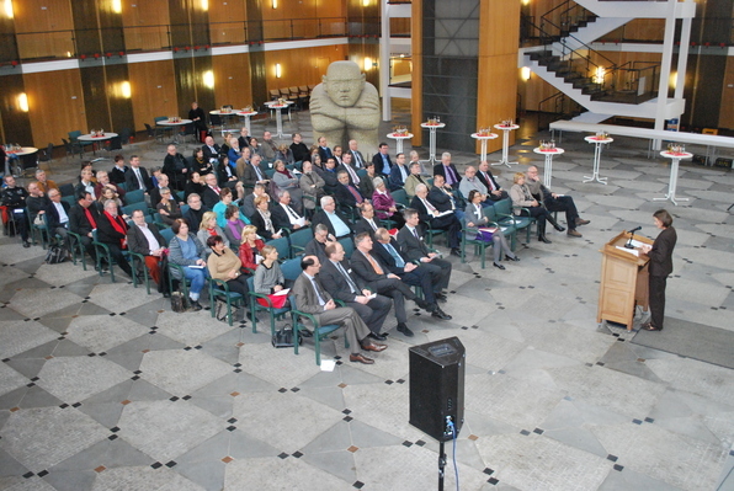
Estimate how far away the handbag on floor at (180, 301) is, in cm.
929.7
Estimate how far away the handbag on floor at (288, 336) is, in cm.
833.6
